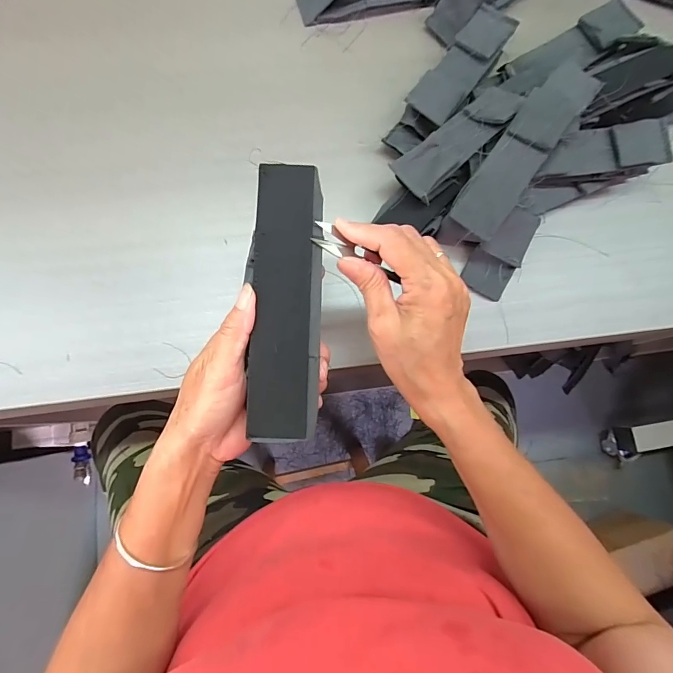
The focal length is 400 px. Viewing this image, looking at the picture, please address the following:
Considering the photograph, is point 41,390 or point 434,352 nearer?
point 434,352

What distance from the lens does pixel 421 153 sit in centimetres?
37.4

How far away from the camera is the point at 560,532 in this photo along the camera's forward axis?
27.1 centimetres

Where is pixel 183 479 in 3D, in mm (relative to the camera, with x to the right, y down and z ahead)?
(-103, 96, 268)

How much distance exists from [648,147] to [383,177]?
0.833 feet

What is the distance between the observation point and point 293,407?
10.03 inches

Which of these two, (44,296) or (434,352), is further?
(44,296)

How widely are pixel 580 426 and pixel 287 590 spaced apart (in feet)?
3.479

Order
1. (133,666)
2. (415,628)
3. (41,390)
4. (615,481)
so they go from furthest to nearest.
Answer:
1. (615,481)
2. (41,390)
3. (133,666)
4. (415,628)

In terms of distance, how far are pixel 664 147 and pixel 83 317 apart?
57.9 centimetres

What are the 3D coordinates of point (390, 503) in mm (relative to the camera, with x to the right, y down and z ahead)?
(47, 147, 349)

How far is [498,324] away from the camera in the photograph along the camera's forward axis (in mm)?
395

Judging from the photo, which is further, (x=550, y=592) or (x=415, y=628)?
(x=550, y=592)

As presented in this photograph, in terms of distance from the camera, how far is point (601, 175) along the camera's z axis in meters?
0.395

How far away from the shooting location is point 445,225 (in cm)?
38.3

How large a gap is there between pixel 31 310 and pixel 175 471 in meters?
0.237

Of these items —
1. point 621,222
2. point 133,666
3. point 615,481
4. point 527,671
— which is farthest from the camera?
point 615,481

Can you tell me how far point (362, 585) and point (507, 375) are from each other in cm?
95.5

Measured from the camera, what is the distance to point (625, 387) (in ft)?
3.492

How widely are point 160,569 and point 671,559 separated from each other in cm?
107.5

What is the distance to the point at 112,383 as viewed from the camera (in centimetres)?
35.9

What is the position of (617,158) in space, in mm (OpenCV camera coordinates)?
(271, -172, 384)

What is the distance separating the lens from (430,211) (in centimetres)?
38.6
